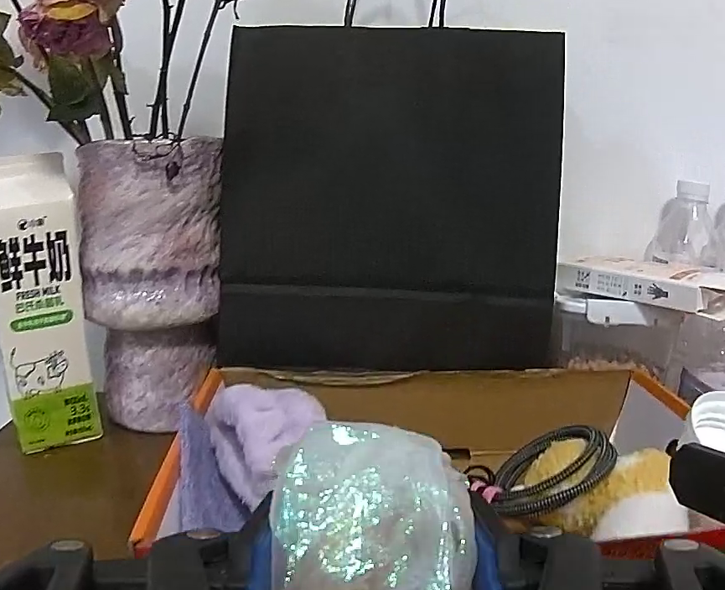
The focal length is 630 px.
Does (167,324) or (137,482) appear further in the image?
(167,324)

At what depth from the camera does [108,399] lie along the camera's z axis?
505mm

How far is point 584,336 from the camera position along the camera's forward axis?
1.543ft

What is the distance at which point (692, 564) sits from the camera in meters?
0.083

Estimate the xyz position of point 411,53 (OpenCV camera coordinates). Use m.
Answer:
(0.035, -0.178, 0.434)

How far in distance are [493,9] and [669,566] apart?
0.536 metres

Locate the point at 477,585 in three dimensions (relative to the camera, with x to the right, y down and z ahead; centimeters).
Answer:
(2.2, 5.5, 10.8)

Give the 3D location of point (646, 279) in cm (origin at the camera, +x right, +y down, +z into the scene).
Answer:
(21.3, -1.5, 43.7)

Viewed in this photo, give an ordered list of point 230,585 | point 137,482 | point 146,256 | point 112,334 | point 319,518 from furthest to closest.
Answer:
point 112,334
point 146,256
point 137,482
point 319,518
point 230,585

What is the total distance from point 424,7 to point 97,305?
38.0 cm

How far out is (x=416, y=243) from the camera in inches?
17.96

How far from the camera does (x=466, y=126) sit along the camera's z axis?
1.432 feet

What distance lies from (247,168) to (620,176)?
339mm

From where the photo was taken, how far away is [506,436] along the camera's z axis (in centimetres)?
46.6

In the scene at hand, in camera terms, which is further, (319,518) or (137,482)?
(137,482)

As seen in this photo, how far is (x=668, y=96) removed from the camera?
525 millimetres

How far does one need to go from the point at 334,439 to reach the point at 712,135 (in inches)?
21.97

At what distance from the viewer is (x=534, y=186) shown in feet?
1.428

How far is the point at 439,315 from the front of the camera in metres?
0.462

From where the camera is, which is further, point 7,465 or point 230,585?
point 7,465

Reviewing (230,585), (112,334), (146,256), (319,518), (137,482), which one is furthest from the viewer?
(112,334)

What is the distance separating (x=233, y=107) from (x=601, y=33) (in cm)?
33.9

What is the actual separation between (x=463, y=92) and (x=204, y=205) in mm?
213
